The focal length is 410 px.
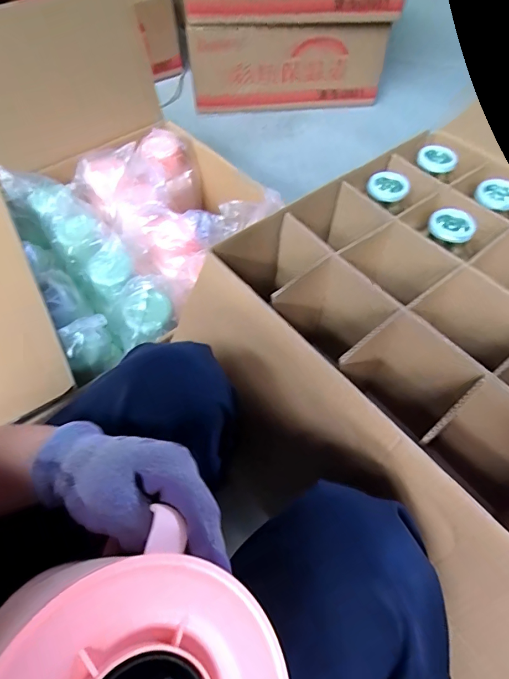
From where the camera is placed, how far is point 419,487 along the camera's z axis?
1.236 ft

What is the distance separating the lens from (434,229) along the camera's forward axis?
56.6 cm

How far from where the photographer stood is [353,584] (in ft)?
0.876

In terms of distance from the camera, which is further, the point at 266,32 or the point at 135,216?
the point at 266,32

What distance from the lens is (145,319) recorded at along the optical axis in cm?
61.8

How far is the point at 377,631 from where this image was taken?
0.261 meters

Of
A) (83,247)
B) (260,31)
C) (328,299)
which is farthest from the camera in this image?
(260,31)

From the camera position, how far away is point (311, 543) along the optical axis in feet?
0.943

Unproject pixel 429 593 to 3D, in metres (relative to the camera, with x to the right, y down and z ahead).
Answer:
(0.126, 0.184, 0.298)

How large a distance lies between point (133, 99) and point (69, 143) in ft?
0.724

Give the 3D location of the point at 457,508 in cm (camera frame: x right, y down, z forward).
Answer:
(17.6, 14.6, 35.7)

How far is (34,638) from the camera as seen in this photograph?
150 millimetres

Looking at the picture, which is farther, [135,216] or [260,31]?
[260,31]

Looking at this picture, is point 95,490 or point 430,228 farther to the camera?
point 430,228

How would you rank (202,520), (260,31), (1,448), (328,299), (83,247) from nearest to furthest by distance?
(202,520), (1,448), (328,299), (83,247), (260,31)

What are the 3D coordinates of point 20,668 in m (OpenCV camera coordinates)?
(-0.083, 0.116, 0.146)

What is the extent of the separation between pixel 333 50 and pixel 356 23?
0.089m

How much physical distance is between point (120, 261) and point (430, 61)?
67.18 inches

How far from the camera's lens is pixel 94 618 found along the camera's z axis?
0.162 m

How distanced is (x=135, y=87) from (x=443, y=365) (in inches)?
40.44

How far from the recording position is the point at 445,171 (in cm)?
64.3

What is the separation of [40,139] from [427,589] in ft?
3.372

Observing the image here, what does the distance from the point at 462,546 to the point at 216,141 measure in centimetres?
124.6
